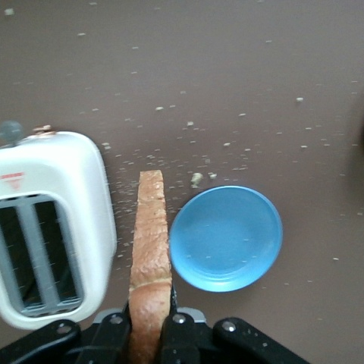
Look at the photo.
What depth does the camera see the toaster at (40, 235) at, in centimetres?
Approx. 31.9 cm.
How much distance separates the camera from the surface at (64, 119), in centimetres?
Approx. 43.9 cm.
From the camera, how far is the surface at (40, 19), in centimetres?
Approx. 40.2 cm.
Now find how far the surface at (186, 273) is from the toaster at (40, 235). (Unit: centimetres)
Approx. 27.5 cm.
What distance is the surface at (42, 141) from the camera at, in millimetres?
Approx. 330 mm.
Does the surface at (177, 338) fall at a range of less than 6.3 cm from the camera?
No.
